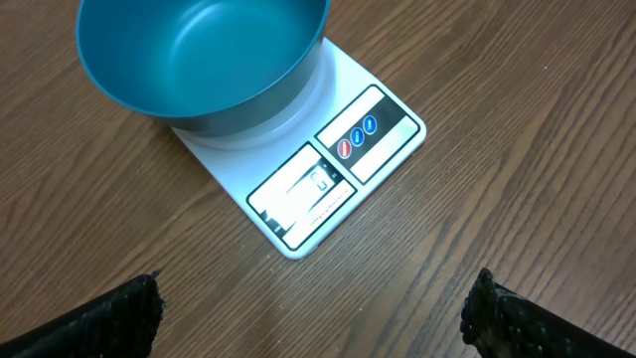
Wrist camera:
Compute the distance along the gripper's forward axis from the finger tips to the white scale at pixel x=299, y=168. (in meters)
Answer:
0.160 m
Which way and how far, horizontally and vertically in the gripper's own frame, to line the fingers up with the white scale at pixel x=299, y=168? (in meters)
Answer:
left by 0.015 m and down by 0.031 m
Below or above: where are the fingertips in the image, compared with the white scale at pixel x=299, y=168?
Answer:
below
